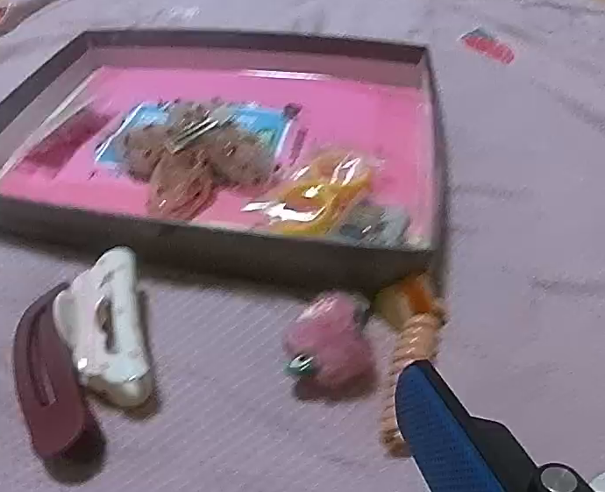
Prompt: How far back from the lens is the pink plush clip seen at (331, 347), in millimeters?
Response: approximately 225 millimeters

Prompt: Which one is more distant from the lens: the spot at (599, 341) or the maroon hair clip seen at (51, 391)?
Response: the spot at (599, 341)

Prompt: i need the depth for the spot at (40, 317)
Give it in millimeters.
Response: approximately 227 millimeters

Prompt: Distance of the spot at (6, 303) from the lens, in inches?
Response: approximately 10.3 inches

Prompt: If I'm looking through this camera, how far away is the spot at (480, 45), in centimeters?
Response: approximately 47.7 centimeters

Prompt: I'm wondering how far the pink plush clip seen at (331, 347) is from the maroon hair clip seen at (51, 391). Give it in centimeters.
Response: approximately 12.0 centimeters

